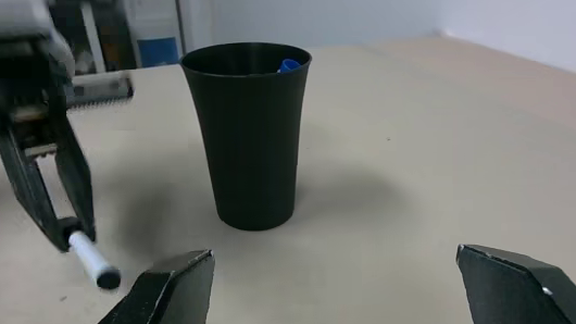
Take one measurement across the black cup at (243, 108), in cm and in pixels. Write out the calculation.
Physical size: about 12.1 cm
Edges: (238, 227), (246, 42)
Size in the image = sqrt((246 - 238)^2 + (227 - 42)^2) = 185 px
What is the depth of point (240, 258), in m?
0.269
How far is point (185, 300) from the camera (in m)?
0.081
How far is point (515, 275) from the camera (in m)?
0.078
